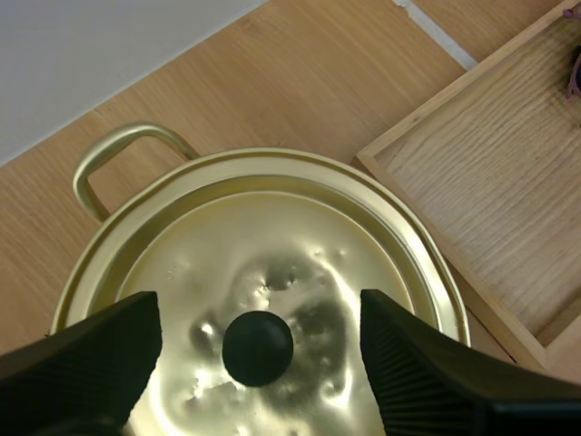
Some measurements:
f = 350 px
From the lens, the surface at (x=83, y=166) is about 14.6 cm away.
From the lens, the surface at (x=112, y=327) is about 9.0 cm away.
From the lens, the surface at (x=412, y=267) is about 15.5 cm away.
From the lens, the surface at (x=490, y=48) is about 27.1 cm away.
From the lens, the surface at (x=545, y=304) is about 21.5 cm away.
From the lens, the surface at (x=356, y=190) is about 16.1 cm away.
